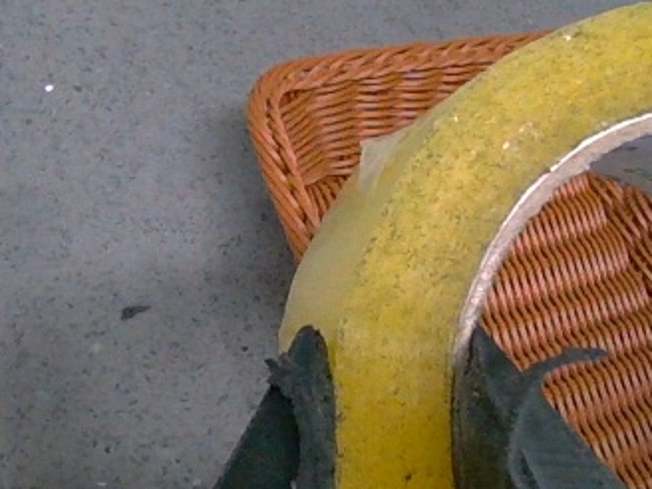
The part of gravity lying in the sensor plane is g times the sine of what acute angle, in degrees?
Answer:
36 deg
